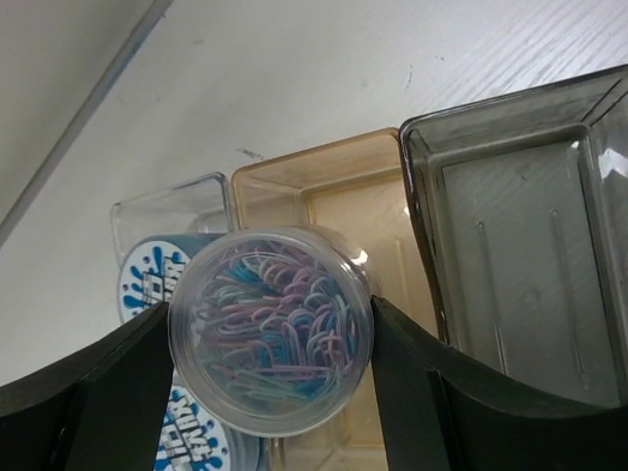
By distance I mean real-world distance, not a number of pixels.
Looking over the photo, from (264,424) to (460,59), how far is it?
0.638 feet

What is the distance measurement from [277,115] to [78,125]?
6.73 inches

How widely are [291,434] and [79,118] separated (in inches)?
12.18

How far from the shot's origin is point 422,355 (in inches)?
3.79

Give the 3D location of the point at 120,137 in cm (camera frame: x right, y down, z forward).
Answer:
(-13.7, -6.9, 32.9)

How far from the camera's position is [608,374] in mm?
213

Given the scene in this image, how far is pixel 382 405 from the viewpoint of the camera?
12.8 centimetres

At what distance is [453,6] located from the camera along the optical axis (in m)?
0.239

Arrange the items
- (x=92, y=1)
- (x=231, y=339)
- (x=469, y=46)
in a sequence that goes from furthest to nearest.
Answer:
(x=92, y=1) > (x=469, y=46) > (x=231, y=339)

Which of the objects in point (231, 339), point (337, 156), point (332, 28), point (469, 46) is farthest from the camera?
point (332, 28)

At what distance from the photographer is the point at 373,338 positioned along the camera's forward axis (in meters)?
0.133

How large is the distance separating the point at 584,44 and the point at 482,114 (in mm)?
78

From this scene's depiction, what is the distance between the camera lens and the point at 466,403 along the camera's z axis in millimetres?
70

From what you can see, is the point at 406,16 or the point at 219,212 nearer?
the point at 219,212

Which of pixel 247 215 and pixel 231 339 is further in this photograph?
pixel 247 215

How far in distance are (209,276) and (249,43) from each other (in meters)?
0.194

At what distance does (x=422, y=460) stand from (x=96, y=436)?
0.061 metres

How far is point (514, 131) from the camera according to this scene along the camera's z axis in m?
0.219

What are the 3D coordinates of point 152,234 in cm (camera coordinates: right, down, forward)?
(-8.1, -0.1, 23.4)

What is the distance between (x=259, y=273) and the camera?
0.136m

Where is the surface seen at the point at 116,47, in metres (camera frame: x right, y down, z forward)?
(-0.140, -0.133, 0.331)

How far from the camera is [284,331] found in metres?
0.136

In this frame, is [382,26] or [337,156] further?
[382,26]
